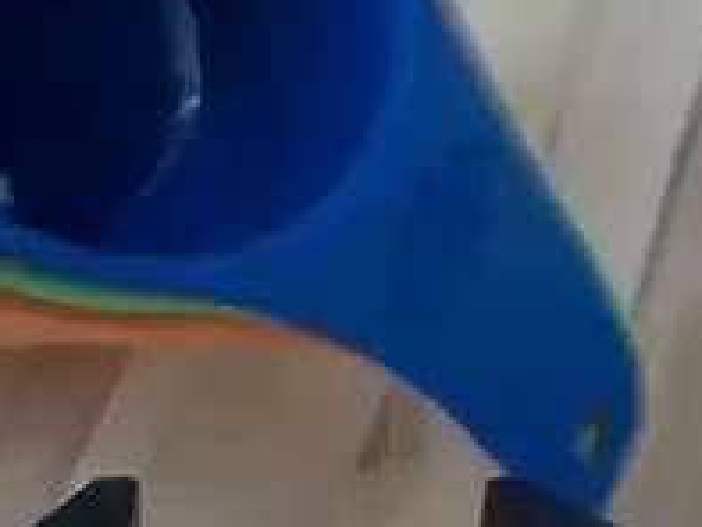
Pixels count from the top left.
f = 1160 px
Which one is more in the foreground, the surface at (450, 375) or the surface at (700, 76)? the surface at (450, 375)
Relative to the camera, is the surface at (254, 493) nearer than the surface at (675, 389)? yes
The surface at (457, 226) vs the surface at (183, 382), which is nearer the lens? the surface at (457, 226)
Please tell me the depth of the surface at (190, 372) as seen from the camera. approx. 18.5 cm
